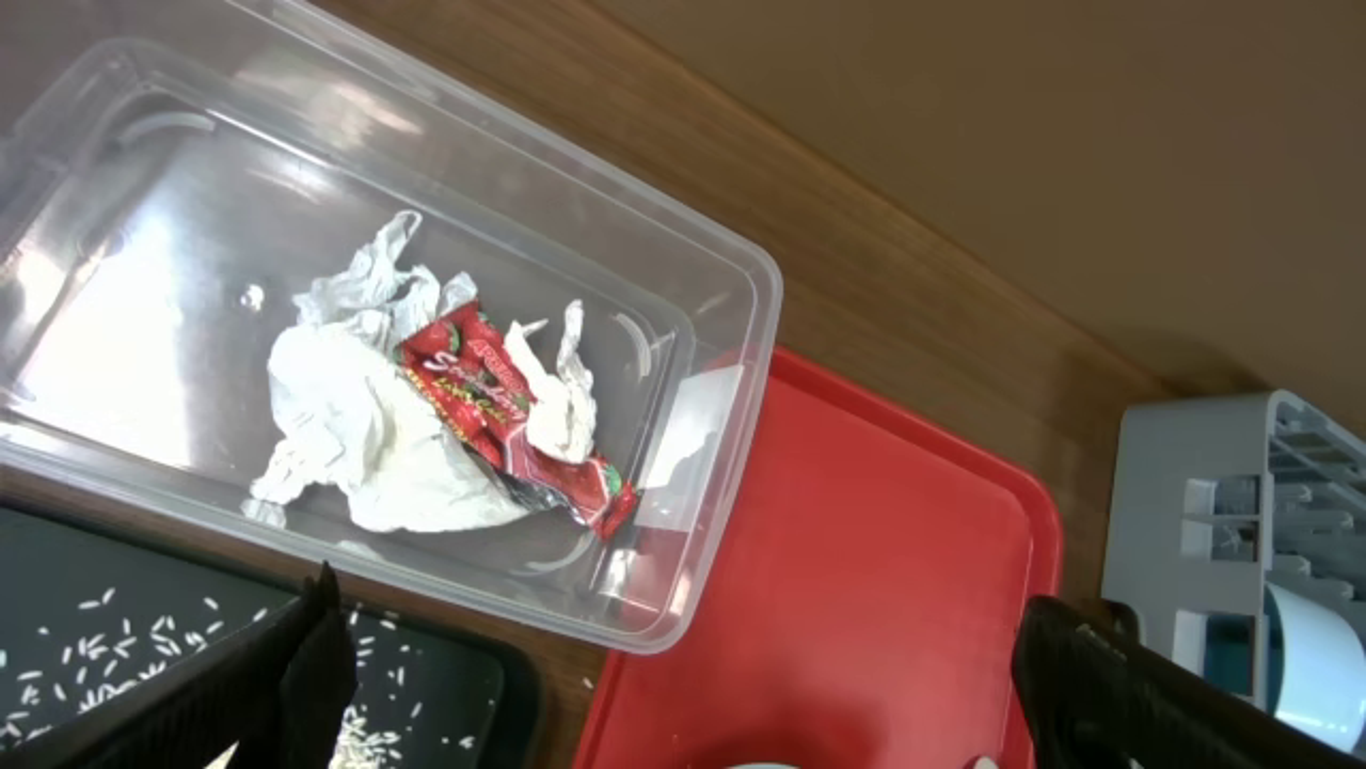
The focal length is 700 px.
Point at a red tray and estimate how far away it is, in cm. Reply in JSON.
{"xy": [837, 665], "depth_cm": 41.1}
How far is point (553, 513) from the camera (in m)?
0.35
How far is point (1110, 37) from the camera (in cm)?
33.9
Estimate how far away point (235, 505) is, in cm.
29.5
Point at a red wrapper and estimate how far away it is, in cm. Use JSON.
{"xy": [462, 372], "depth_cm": 33.2}
